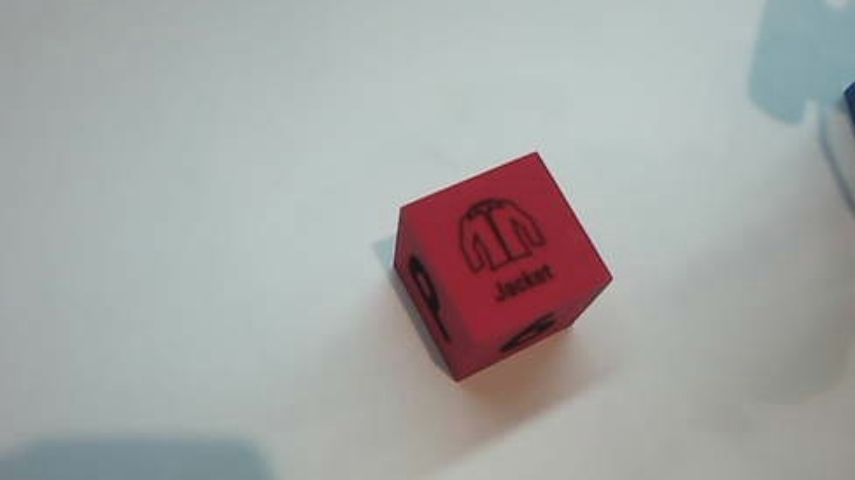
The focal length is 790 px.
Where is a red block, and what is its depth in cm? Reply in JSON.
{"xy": [500, 267], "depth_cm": 24.8}
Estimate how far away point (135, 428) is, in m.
0.26
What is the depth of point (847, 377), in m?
0.32
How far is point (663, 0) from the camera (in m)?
0.36
